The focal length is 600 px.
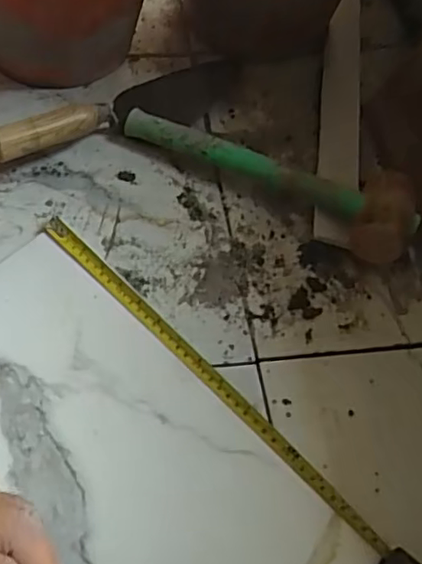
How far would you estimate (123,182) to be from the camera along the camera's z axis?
641 mm

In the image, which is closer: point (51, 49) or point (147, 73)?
point (51, 49)

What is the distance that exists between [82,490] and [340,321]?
11.20 inches

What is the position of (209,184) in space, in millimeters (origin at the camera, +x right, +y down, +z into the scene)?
(-3, -108, 657)

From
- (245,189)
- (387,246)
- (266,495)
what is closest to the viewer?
(266,495)

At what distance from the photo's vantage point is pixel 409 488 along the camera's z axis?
0.551 meters

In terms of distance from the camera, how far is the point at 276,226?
64.5 centimetres

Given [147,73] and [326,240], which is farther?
[147,73]

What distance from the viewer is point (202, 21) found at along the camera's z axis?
0.703 metres

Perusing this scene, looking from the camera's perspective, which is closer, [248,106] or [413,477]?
[413,477]

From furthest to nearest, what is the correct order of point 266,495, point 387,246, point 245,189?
point 245,189 > point 387,246 > point 266,495

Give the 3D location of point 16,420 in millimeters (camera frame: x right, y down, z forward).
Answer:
(-163, 114, 505)

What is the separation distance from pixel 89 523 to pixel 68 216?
286 millimetres

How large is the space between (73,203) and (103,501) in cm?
28.8

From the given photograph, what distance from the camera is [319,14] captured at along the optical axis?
0.697 m

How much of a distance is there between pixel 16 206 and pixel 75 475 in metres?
0.274

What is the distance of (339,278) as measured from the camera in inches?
24.75

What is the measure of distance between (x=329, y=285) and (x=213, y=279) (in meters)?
0.116

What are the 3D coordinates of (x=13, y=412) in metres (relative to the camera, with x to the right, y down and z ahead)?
(-0.167, 0.109, 0.508)

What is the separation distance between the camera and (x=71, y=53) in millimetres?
628

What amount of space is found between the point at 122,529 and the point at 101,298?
19.2 centimetres

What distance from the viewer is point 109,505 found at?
49.2 cm

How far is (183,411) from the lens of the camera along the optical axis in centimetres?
53.1
